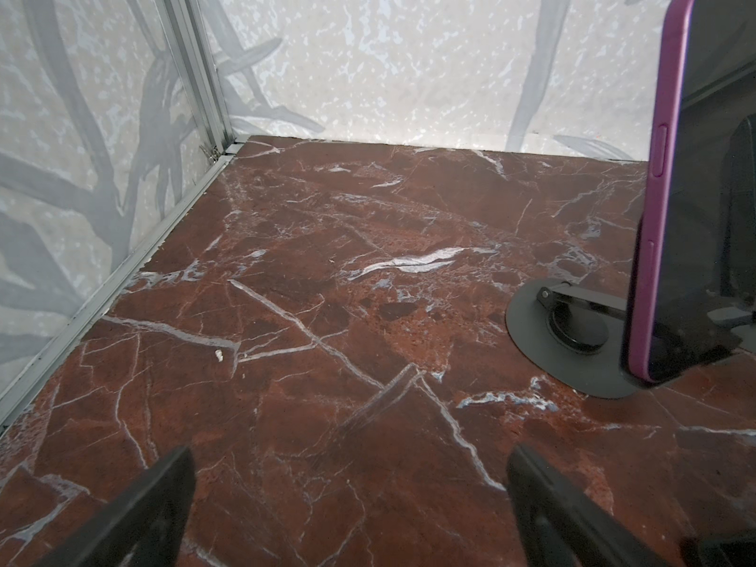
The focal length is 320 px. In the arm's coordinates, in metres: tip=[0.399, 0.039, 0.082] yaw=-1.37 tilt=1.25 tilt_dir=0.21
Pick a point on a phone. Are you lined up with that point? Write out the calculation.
Phone: pixel (707, 264)
Where the gripper would land if lowered vertically: (355, 517)
Offset right in the picture ≈ 0.153 m
Offset up in the picture ≈ 0.068 m
Picture right, in the arm's axes = (cos(yaw), sin(yaw)) = (cos(-1.37), sin(-1.37)) = (0.199, -0.980)
Picture up, in the arm's axes = (-sin(yaw), cos(yaw)) = (0.980, 0.199)
Move = offset right * picture right + offset up * picture up = 0.153 * (0.199, -0.980) + 0.068 * (0.980, 0.199) = (0.097, -0.136) m
New position = tip + move = (0.399, 0.039) + (0.097, -0.136) = (0.496, -0.097) m
Distance to move = sqrt(0.097^2 + (-0.136)^2) = 0.167 m
Lined up (within 0.02 m)? 0.167 >= 0.02, so no
